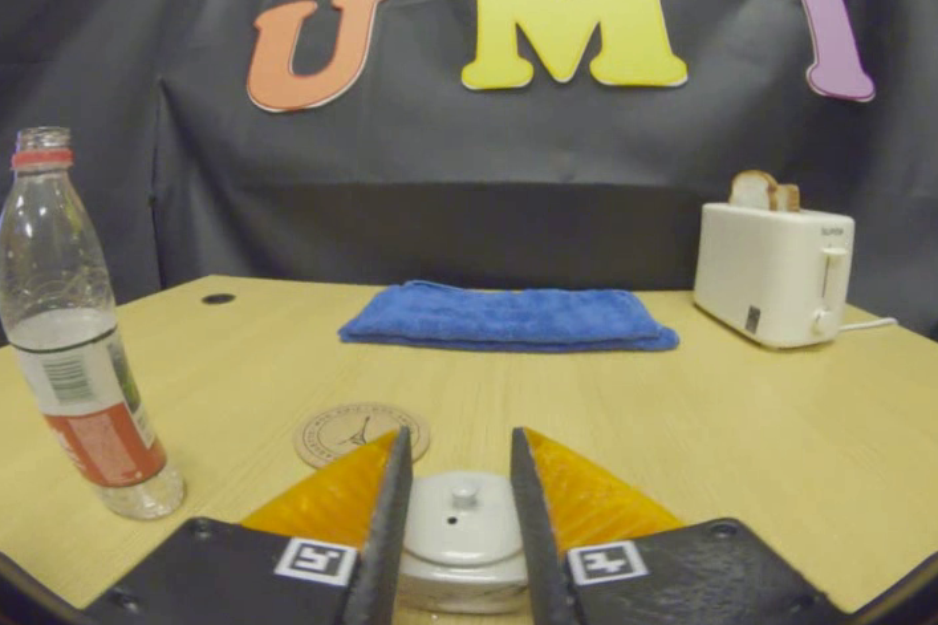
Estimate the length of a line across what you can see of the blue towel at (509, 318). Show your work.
True size ≈ 33.2 cm
Edges: (361, 312), (661, 325)
Size in pixels = √((661 − 361)² + (325 − 312)²) = 300 px
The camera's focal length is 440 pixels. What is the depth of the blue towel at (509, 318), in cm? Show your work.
Depth = focal length × true size ÷ size in pixels = 440 × 33.2 ÷ 300 = 48.7 cm
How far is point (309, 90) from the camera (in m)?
0.687
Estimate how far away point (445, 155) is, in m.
0.647
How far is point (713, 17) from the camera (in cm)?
44.8
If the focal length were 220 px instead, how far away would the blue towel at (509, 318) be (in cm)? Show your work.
Depth = focal length × true size ÷ size in pixels = 220 × 33.2 ÷ 300 = 24.3 cm
